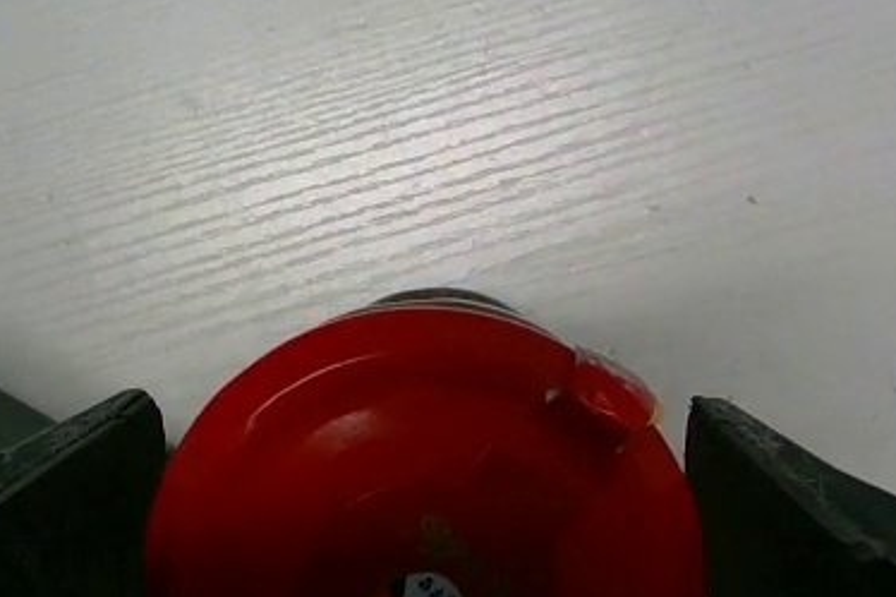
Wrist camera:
From the fingertips, the distance to the red-lidded jar @ [427, 591] comes to 5 cm.
